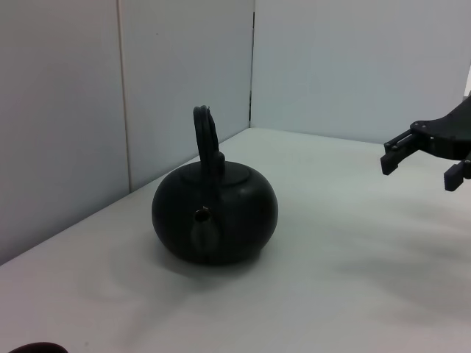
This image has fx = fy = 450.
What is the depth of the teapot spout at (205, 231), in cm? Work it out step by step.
Physical span ≈ 2.4 cm
Endpoints: (191, 238), (216, 226)
Apparent span = √((216 − 191)² + (238 − 226)²) = 28 px
Depth = focal length × physical span / apparent span = 450 × 2.4 / 28 = 38.6 cm
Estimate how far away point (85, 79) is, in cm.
51.5
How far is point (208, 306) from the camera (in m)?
0.399
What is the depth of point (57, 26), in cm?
46.7
